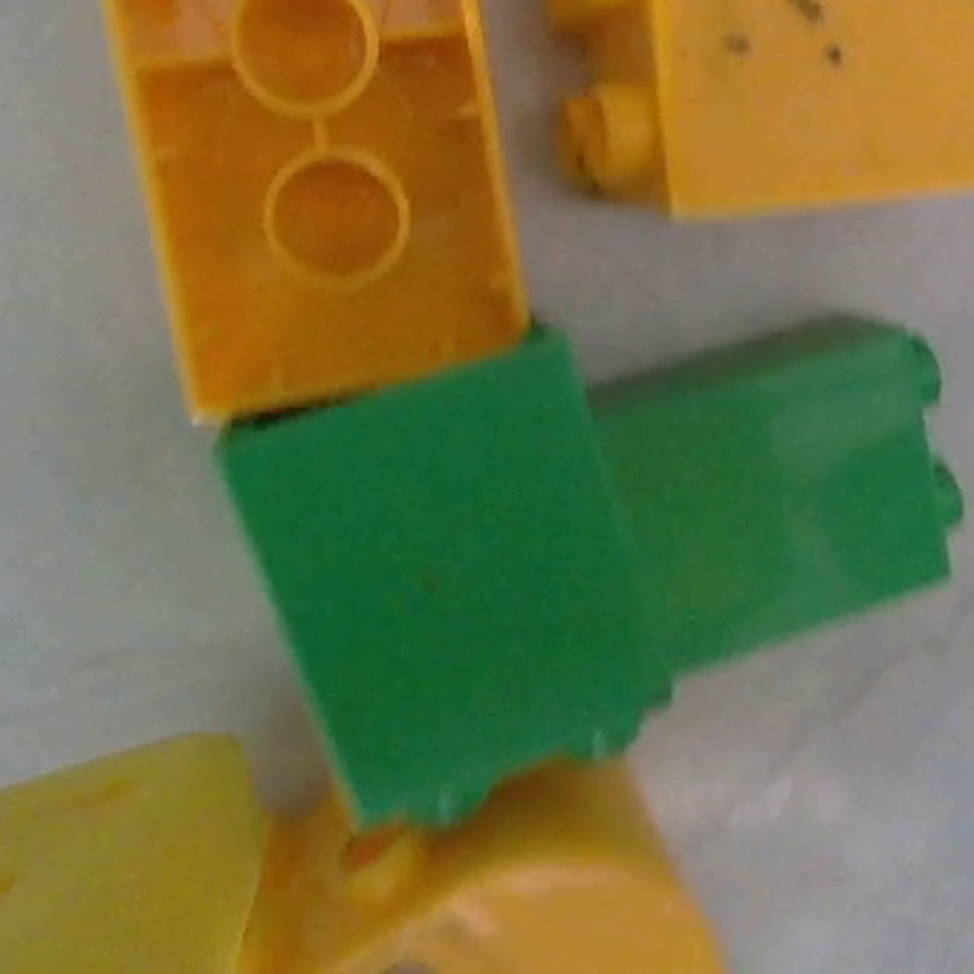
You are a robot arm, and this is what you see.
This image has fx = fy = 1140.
Sideways distance, fingertips to the green lego at (784,489)? Answer: 1.5 centimetres to the right
What is the depth value of the green lego at (784,489)? Answer: ~12.5 centimetres
